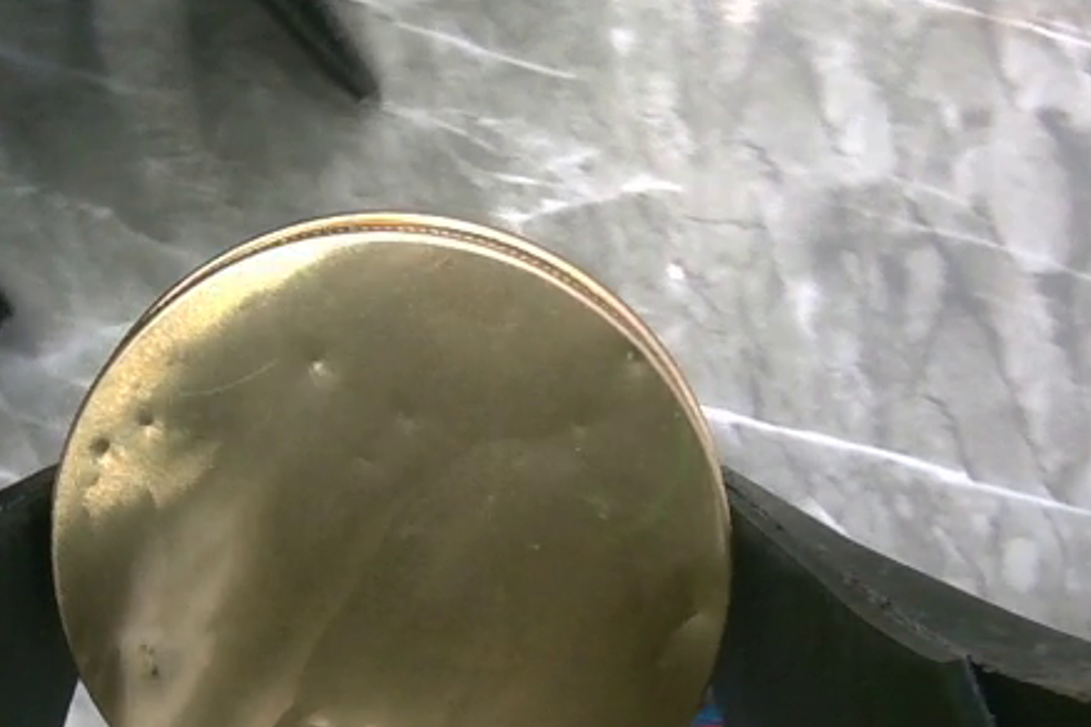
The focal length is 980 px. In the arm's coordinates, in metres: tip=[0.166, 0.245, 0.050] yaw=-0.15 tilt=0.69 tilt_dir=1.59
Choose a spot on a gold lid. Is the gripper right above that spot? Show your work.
Gold lid: pixel (389, 571)
Going straight down, the gripper lands at: (393, 482)
Error right in the picture ~ 0.007 m
Error up in the picture ~ 0.001 m
Picture right, in the arm's axes = (cos(yaw), sin(yaw)) = (cos(-0.15), sin(-0.15)) = (0.989, -0.149)
Picture up, in the arm's axes = (-sin(yaw), cos(yaw)) = (0.149, 0.989)
Move = error right * picture right + error up * picture up = 0.007 * (0.989, -0.149) + 0.001 * (0.149, 0.989) = (0.007, 0.000) m
Target = tip + move = (0.166, 0.245) + (0.007, 0.000) = (0.173, 0.245) m
Distance to move = sqrt(0.007**2 + 0.000**2) = 0.007 m
Lined up (within 0.02 m)? 0.007 < 0.02, so yes
